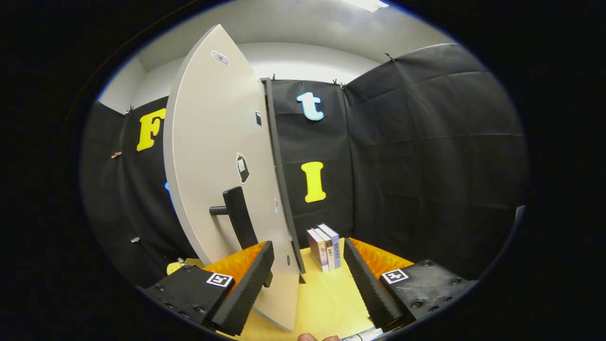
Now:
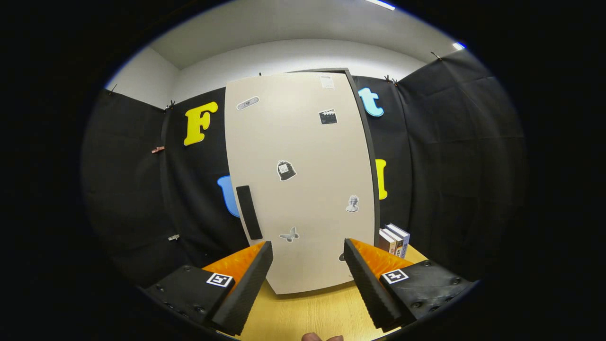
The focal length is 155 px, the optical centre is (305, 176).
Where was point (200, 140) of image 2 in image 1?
[150, 146]
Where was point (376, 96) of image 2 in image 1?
[318, 100]
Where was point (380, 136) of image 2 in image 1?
[317, 139]
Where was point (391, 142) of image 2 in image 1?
[330, 144]
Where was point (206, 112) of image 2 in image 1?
[157, 119]
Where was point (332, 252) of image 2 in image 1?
hidden
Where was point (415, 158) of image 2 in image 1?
[354, 160]
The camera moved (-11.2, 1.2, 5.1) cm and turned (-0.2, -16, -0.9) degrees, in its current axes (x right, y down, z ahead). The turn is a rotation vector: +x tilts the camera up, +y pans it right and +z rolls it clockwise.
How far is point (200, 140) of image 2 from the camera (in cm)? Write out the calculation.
Same point in image 1: (150, 146)
Lens distortion: too large to triangulate
Depth by eye: about 74.8 cm
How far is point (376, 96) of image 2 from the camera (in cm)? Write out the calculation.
Same point in image 1: (318, 100)
Lens distortion: too large to triangulate
Depth by eye: about 75.2 cm
